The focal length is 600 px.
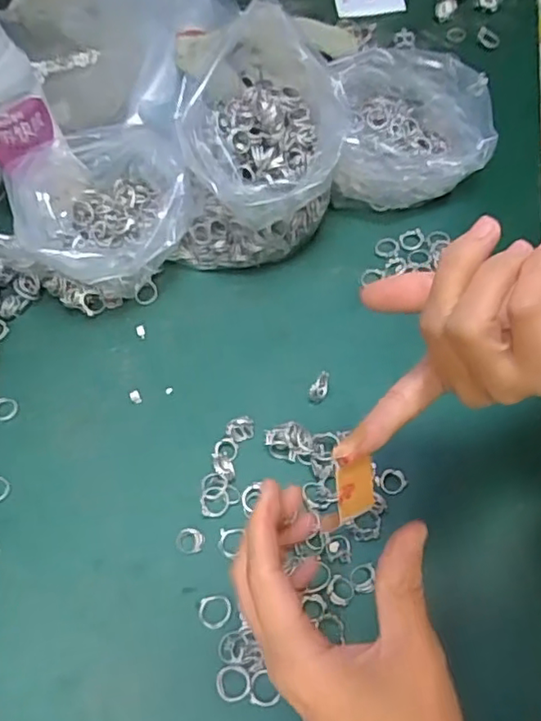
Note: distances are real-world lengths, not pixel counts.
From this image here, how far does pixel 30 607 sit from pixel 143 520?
96 mm

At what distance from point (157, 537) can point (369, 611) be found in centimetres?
16.0

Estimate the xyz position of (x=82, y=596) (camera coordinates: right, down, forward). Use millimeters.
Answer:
(-131, 167, 407)

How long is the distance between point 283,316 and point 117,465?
0.183 meters

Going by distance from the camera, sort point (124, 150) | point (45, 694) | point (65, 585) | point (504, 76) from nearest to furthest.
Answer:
1. point (45, 694)
2. point (65, 585)
3. point (124, 150)
4. point (504, 76)

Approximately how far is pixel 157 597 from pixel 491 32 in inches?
26.25

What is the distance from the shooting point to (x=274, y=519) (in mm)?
235

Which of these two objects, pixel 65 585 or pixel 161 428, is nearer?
pixel 65 585

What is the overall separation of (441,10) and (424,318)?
629 millimetres

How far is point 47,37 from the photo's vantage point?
793 millimetres

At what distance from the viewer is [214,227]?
541mm

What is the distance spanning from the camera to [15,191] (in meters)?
0.545

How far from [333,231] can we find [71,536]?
13.59 inches

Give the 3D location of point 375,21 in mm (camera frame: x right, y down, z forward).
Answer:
(122, -369, 746)

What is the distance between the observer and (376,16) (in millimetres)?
757

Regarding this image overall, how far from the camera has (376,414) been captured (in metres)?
0.248

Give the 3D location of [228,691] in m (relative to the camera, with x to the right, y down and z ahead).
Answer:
(-0.027, 0.210, 0.351)

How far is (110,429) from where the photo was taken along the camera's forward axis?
19.02 inches

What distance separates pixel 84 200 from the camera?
0.570 meters

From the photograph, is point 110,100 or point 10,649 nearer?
point 10,649

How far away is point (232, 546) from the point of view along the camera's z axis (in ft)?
1.345

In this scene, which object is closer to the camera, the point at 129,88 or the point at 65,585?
the point at 65,585

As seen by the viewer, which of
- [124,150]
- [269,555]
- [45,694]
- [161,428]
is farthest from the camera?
[124,150]
